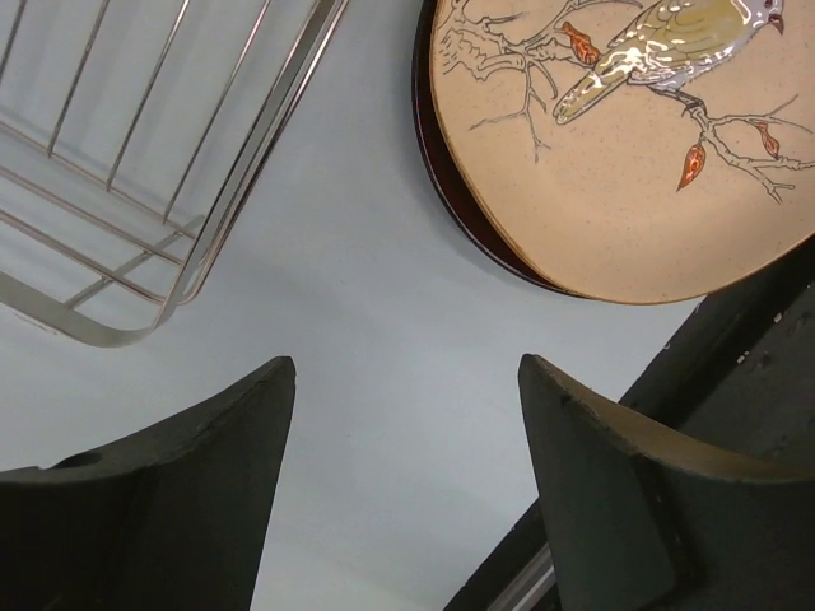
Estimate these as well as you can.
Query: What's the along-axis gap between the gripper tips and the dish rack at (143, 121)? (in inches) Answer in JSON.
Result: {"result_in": 5.8}
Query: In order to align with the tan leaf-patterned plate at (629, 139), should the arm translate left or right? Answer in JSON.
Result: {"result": "right"}
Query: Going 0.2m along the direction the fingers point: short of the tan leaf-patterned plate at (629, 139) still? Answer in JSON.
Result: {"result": false}
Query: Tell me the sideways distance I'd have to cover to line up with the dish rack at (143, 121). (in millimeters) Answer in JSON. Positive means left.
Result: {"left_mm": 131}
